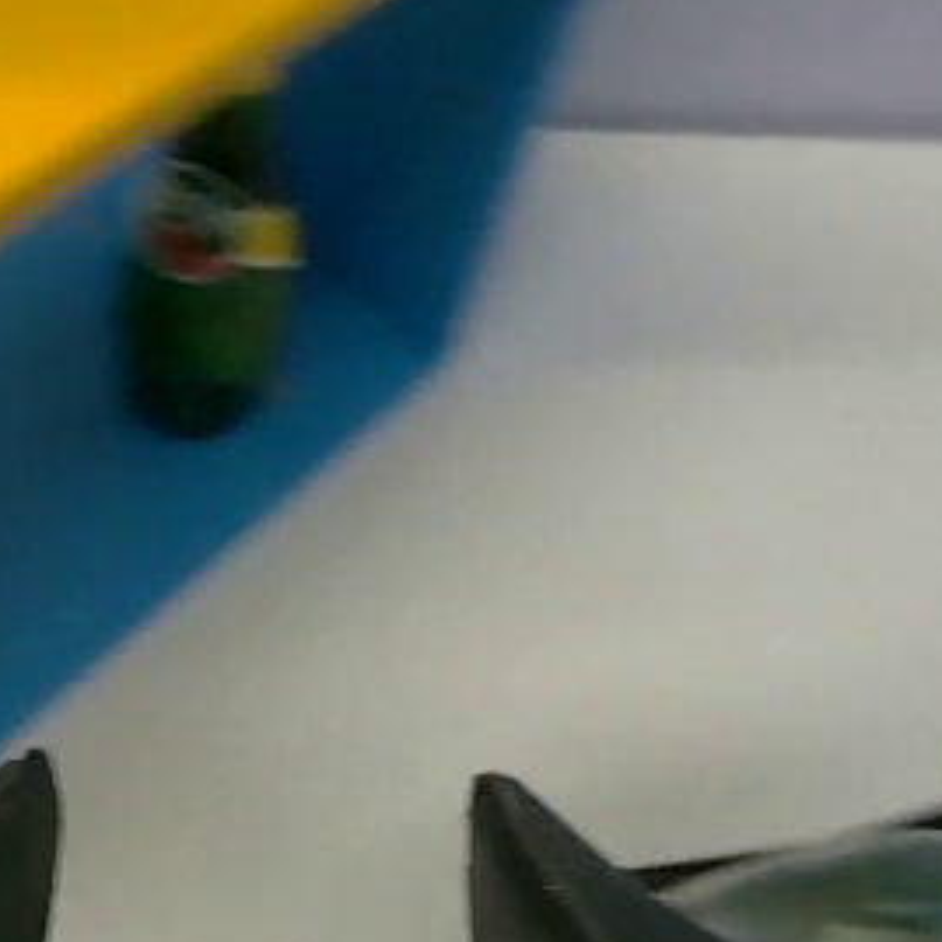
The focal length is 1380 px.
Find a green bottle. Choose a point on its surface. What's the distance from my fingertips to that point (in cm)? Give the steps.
Where the fingertips would meet: at (258, 799), depth ≈ 14.9 cm
Green bottle: at (215, 243), depth ≈ 48.5 cm
Ahead = object depth - fingertip depth = 48.5 - 14.9 = 33.6 cm
Right of the fingertips ≈ -2.9 cm
Down from the fingertips ≈ -15.7 cm
Straight-line distance = sqrt(ahead^2 + right^2 + down^2) = sqrt(33.6^2 + (-2.9)^2 + (-15.7)^2) = 37.2 cm
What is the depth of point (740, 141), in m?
0.740
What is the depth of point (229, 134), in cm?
45.7
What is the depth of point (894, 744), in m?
0.580
